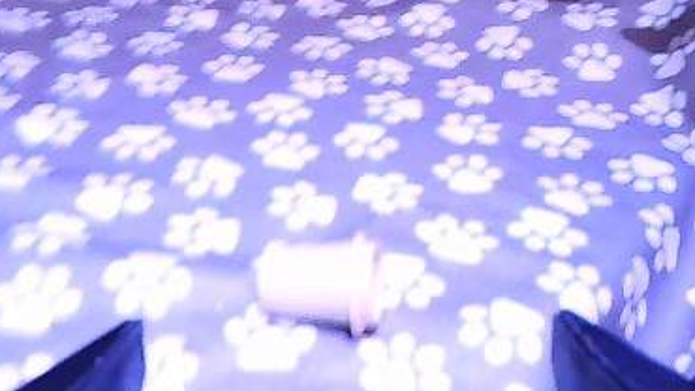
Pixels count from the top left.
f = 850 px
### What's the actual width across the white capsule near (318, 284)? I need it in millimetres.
31

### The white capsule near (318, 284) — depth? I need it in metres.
0.315

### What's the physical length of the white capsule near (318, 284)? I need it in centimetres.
4.6

